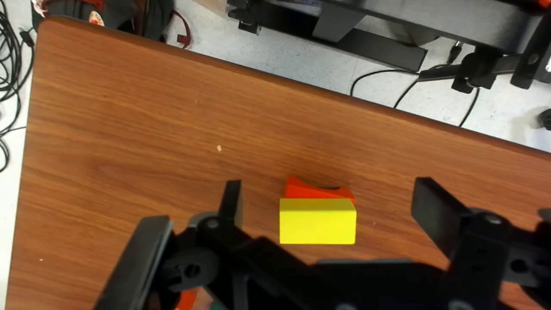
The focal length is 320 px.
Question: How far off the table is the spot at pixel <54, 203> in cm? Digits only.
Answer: 0.0

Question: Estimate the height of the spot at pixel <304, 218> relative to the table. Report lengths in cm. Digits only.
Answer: 5.3

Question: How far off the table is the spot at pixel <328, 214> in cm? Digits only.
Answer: 5.4

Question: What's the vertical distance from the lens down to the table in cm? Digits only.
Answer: 29.1

